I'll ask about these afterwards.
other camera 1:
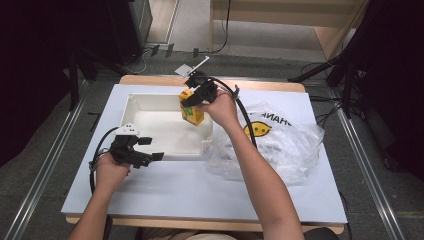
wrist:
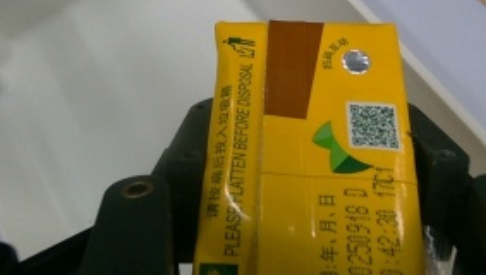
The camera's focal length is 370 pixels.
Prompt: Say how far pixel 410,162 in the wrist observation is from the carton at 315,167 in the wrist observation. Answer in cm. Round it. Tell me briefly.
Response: About 2 cm apart.

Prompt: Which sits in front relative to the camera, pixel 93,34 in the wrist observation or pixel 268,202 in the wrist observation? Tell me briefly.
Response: Pixel 268,202 in the wrist observation.

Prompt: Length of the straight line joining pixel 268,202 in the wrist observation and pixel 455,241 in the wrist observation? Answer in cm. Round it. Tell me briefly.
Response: Somewhere around 4 cm.

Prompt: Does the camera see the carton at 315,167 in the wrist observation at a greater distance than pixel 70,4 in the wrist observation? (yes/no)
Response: No.

